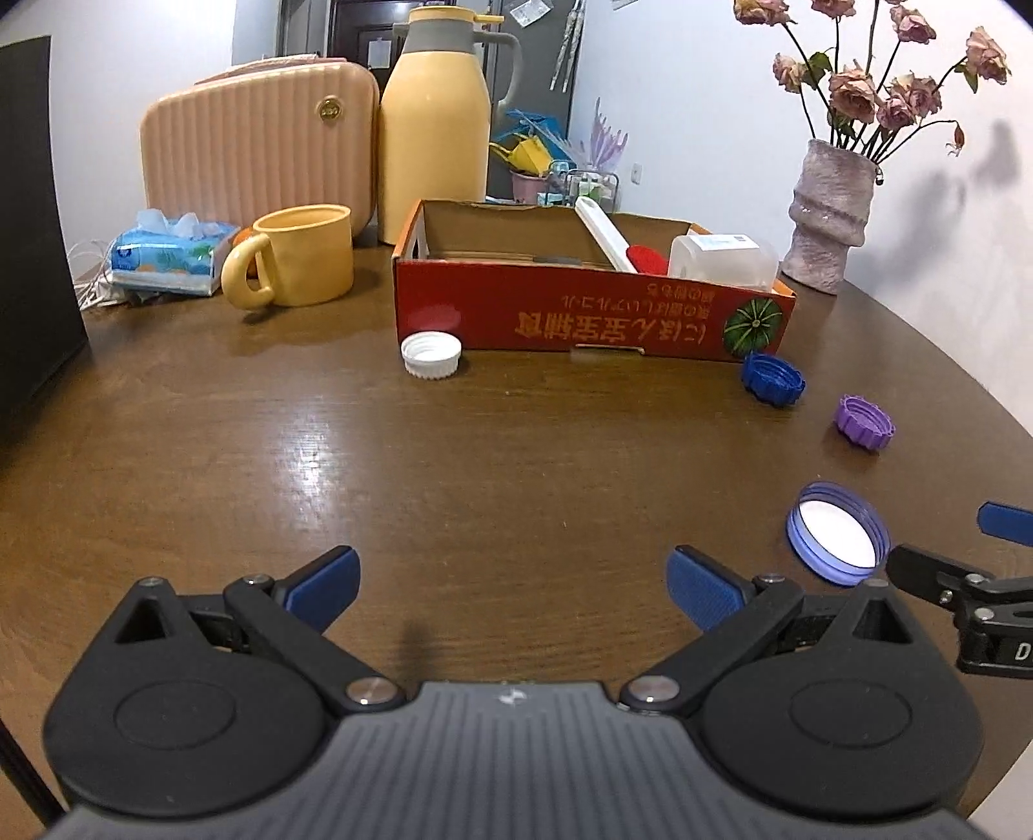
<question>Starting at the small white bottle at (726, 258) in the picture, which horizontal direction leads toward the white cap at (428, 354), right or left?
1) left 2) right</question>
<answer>1)</answer>
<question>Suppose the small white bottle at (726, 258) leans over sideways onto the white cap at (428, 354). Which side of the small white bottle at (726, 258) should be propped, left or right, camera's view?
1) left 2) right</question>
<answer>1)</answer>
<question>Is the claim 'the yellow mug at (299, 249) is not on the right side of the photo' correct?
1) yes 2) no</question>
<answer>1)</answer>
